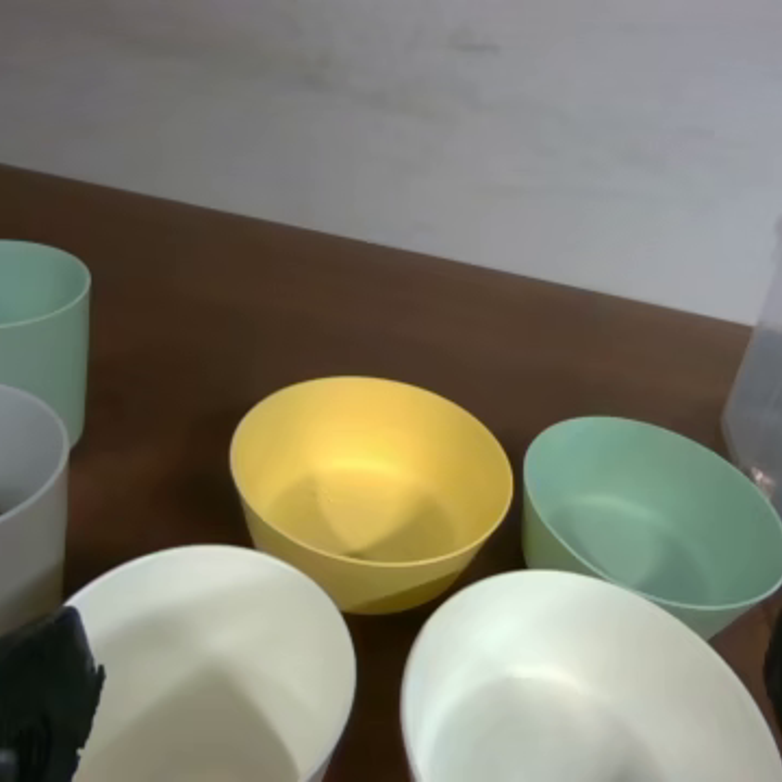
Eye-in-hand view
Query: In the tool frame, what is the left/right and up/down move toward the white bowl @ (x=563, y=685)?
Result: Right by 4.8 cm, down by 14.8 cm.
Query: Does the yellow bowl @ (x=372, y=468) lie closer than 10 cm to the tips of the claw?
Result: No.
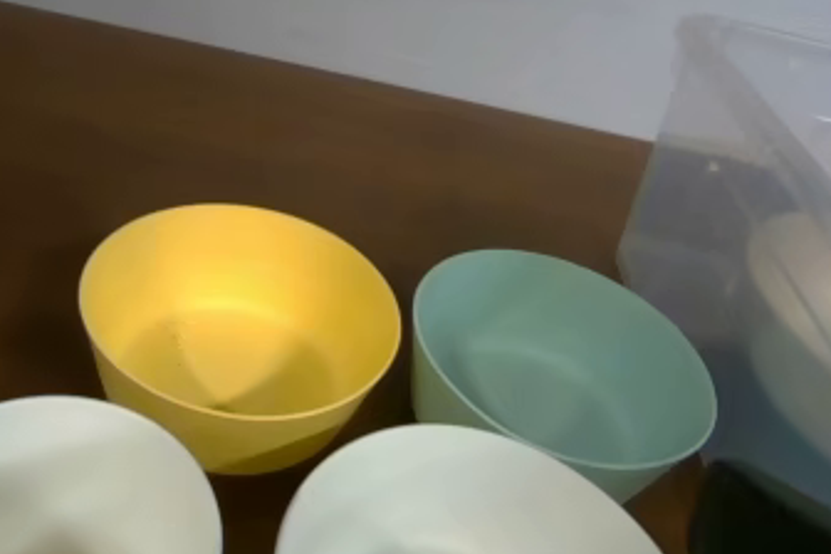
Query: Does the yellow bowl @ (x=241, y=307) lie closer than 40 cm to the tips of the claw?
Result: Yes.
